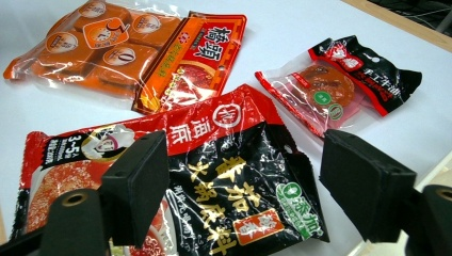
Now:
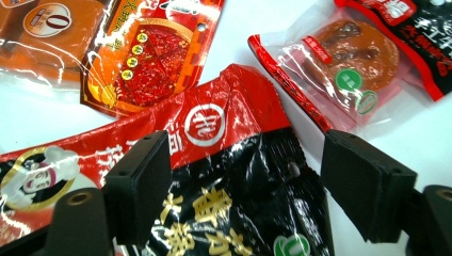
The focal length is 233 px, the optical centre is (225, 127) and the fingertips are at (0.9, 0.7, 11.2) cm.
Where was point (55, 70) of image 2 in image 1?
[118, 88]
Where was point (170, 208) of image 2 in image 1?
[198, 172]
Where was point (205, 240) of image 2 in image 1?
[224, 191]
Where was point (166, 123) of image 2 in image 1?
[199, 116]
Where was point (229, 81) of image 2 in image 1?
[243, 91]
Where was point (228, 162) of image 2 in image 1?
[243, 139]
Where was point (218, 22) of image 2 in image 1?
[233, 66]
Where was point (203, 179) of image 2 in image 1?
[224, 151]
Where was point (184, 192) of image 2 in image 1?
[210, 161]
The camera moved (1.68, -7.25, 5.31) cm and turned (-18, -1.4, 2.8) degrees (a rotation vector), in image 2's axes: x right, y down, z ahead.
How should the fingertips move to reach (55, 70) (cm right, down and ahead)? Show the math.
Match in image 1: (118, 88)
Lens distortion: small
Corrected for the turn = (118, 88) rotated by (18, 1.4, -2.8) degrees = (110, 13)
Disparity in y = 13 − 70 = -57 px
Pixels from centre = 13 − 127 = -114 px
Depth = (focal length × move down − pixels from centre × move ahead) / disparity = (233 × (-7.25) − (-114) × 5.31) / (-57) = (-1689.25 − (-605.34)) / (-57) = -1083.91 / (-57) = 19.0 cm
Right of the camera = (x − centre x) × depth / focal length = (55 − 225) × 19.0 / 233 = -13.9 cm
Down from the camera = (y − centre y) × depth / focal length = (70 − 127) × 19.0 / 233 = -4.6 cm
Offset = (right, down, depth) − fingertips = (-13.9, -4.6, 19.0) − (0.9, 0.7, 11.2) = (-14.8, -5.3, 7.8) cm
Would closing now pinch that exact spot? no
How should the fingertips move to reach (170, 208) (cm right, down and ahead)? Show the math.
Match in image 1: (198, 172)
Lens distortion: small
Corrected for the turn = (198, 172) rotated by (18, 1.4, -2.8) degrees = (204, 99)
Disparity in y = 99 − 208 = -109 px
Pixels from centre = 99 − 127 = -28 px
Depth = (focal length × move down − pixels from centre × move ahead) / disparity = (233 × (-7.25) − (-28) × 5.31) / (-109) = (-1689.25 − (-148.68)) / (-109) = -1540.57 / (-109) = 14.1 cm
Right of the camera = (x − centre x) × depth / focal length = (170 − 225) × 14.1 / 233 = -3.3 cm
Down from the camera = (y − centre y) × depth / focal length = (208 − 127) × 14.1 / 233 = 4.9 cm
Offset = (right, down, depth) − fingertips = (-3.3, 4.9, 14.1) − (0.9, 0.7, 11.2) = (-4.2, 4.2, 2.9) cm
Would closing now pinch that exact spot? no
